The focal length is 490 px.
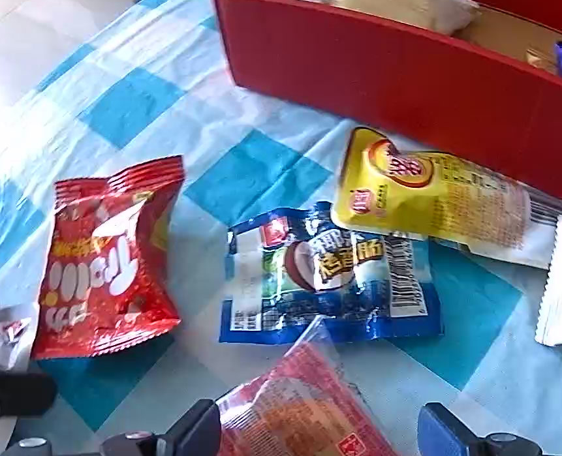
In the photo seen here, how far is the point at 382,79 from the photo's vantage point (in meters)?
0.224

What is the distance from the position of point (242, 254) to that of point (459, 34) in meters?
0.217

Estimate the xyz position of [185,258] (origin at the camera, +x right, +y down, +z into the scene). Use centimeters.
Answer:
(-4.5, 1.4, 22.5)

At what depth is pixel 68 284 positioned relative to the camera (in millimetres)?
205

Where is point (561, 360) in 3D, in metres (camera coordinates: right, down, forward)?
(0.119, 0.053, 0.177)

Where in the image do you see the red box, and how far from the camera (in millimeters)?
(477,87), 197 millimeters

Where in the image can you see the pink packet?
[314,453]

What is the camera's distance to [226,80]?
29.0 cm

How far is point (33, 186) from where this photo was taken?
26.5cm

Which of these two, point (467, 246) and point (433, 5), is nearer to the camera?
point (467, 246)

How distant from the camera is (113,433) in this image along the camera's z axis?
18.4cm

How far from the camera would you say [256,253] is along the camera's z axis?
21.1 centimetres

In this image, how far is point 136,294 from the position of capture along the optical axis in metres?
0.196

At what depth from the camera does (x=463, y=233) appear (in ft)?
0.653

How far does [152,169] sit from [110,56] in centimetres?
15.0

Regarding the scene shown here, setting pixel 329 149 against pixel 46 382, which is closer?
pixel 46 382

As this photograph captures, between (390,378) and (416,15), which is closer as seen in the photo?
(390,378)

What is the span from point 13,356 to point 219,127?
16.1 cm

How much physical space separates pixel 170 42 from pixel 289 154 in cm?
14.4
